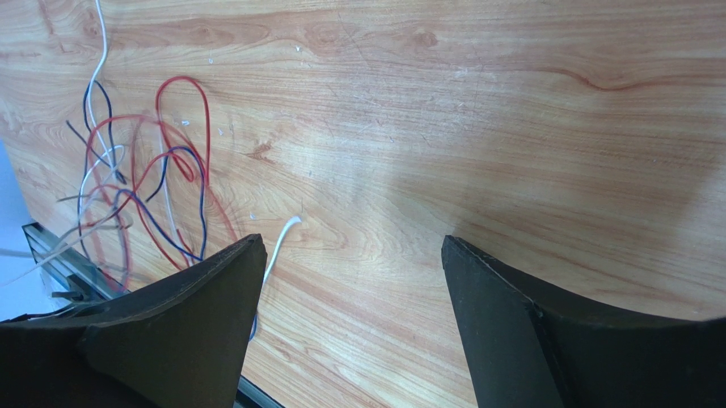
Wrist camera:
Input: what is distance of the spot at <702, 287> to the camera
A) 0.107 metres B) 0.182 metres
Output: A)
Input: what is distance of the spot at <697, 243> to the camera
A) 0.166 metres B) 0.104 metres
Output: B)
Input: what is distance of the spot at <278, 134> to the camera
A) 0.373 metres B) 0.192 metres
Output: B)
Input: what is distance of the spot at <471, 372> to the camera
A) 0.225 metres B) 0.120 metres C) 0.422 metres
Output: B)
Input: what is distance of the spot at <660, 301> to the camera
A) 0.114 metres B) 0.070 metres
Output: A)
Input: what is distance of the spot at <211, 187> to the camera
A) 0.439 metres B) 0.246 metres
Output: B)
